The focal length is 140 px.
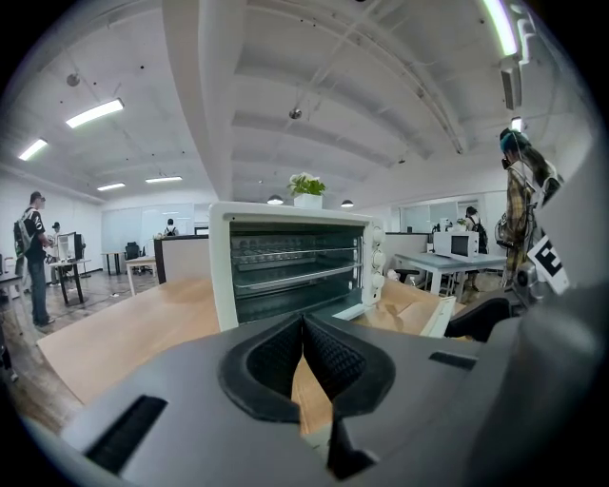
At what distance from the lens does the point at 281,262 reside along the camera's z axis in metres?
0.461

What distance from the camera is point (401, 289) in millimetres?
515

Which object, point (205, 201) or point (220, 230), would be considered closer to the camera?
point (220, 230)

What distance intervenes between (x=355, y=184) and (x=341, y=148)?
2405mm

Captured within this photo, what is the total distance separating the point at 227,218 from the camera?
189 mm

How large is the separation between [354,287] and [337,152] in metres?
4.613

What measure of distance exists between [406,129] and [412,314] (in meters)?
4.301

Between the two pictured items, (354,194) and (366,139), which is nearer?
(366,139)

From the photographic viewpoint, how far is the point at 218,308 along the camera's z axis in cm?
18.2

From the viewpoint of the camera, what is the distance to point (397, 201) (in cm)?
452.6

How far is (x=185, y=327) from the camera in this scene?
0.278 m

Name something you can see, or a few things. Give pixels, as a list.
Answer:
- open oven [295,270]

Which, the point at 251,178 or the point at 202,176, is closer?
the point at 202,176

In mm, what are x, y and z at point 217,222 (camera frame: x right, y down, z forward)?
(-112, -31, 178)

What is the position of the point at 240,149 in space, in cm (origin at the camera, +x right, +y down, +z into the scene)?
(-168.6, -266.9, 342.2)

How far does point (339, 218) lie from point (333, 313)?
22.4 cm

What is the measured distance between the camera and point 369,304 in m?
0.359

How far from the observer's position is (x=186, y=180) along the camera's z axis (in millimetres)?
3815
